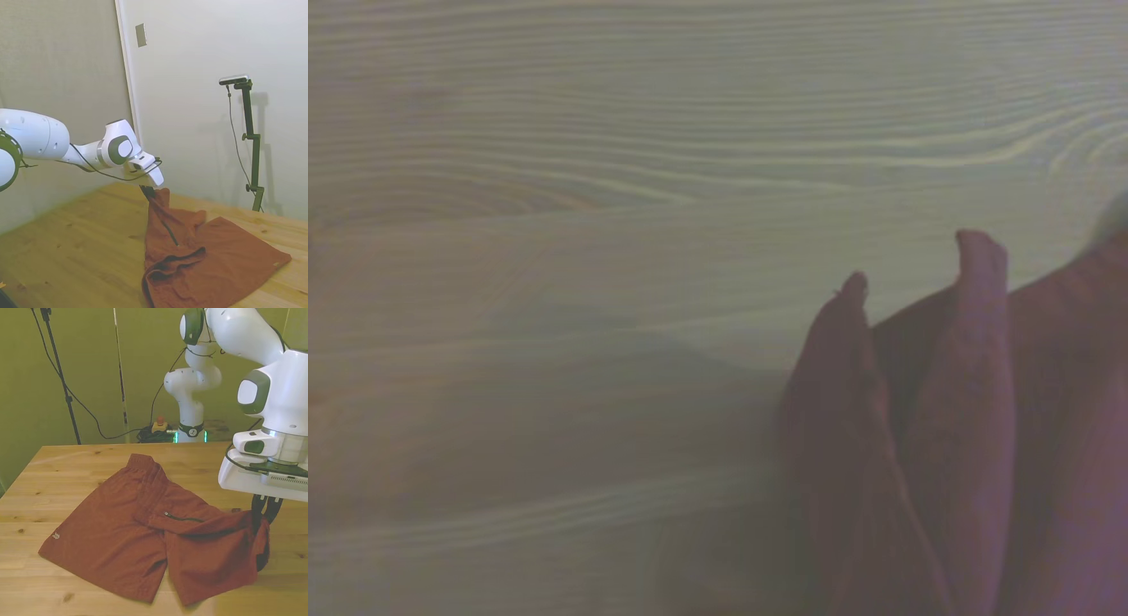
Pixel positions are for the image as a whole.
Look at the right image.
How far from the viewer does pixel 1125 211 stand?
0.267m

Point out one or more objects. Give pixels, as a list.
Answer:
- shorts [947, 425]
